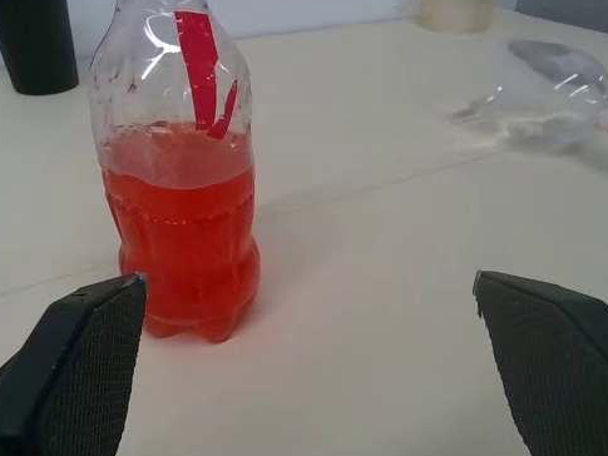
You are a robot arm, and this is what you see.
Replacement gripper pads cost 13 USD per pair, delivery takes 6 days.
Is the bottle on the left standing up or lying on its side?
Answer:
standing upright
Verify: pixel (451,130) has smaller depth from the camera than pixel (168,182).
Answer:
No.
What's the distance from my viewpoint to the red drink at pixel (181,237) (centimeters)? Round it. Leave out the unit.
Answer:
18
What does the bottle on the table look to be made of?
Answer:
clear plastic
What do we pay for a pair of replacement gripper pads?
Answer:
A pair of replacement gripper pads costs 13 USD.
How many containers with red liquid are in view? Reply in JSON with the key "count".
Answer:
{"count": 1}
